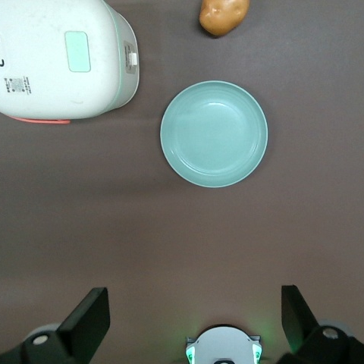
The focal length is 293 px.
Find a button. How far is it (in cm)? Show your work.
Position in the image: (79, 51)
Edge pixels: (67, 52), (88, 50)
Apparent span = sqrt((88 - 67)^2 + (52 - 50)^2) = 21 px
Actual span ≈ 2.5 cm
Depth = focal length * actual span / apparent span = 293 * 2.5 / 21 = 34.9 cm
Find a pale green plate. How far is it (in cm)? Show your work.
Position in the image: (213, 134)
Edge pixels: (160, 134), (267, 134)
Apparent span = 267 - 160 = 107 px
Actual span ≈ 19.9 cm
Depth = focal length * actual span / apparent span = 293 * 19.9 / 107 = 54.5 cm
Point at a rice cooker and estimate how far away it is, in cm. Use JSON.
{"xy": [47, 61], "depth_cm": 34.6}
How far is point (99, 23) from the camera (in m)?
0.340
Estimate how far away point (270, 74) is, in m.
0.527
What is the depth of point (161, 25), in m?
0.501
